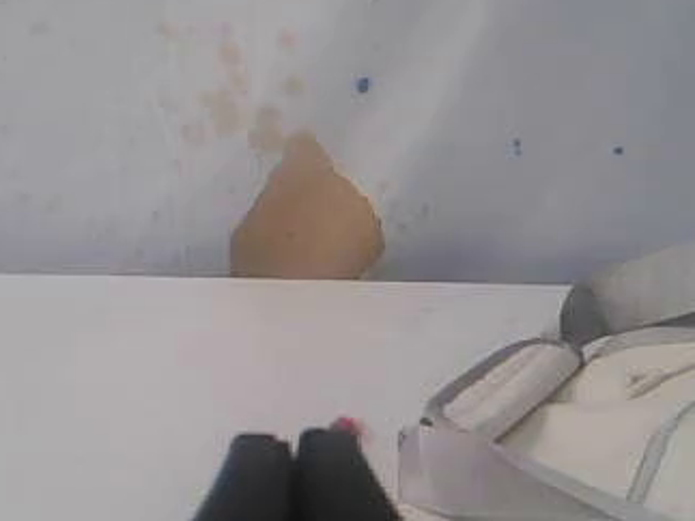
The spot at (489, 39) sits 757 mm from the camera.
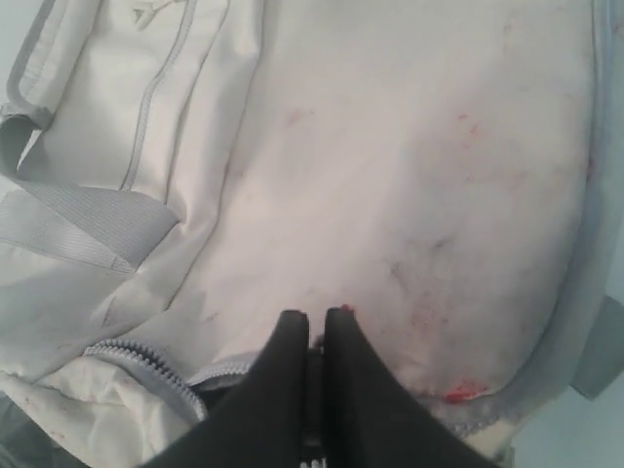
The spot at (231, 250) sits 276 mm from the camera.
